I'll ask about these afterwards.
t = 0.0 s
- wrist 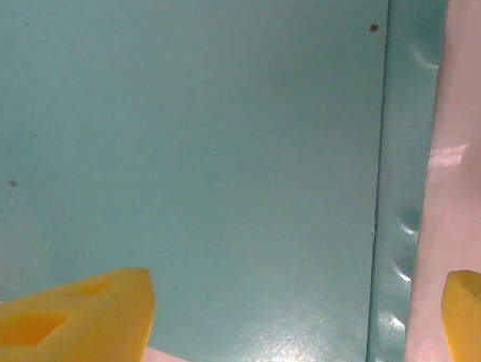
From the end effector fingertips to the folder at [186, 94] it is 6.3 centimetres.
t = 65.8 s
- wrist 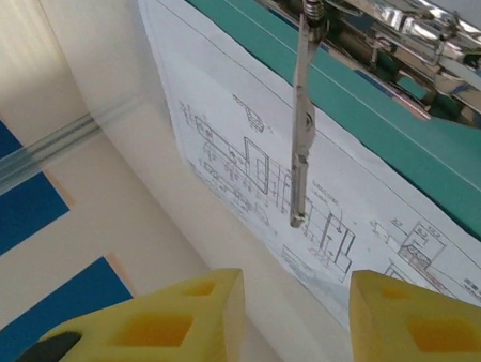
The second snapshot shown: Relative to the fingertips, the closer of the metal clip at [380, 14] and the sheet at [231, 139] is the metal clip.
